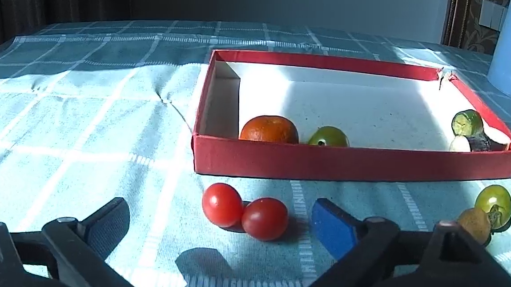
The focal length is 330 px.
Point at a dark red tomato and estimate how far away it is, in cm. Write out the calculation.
Position in the image: (264, 220)
Edge pixels: (241, 219), (287, 219)
Size in pixels = 287 - 241 = 46 px
Actual size: about 2.7 cm
Distance from the camera = focal length * actual size / size in pixels = 330 * 2.7 / 46 = 19.4 cm
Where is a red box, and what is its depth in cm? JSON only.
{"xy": [395, 115], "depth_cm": 33.5}
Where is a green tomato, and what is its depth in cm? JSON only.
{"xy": [325, 135], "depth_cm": 23.8}
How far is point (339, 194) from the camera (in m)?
0.229
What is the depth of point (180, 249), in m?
0.183
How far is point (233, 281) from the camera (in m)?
0.162
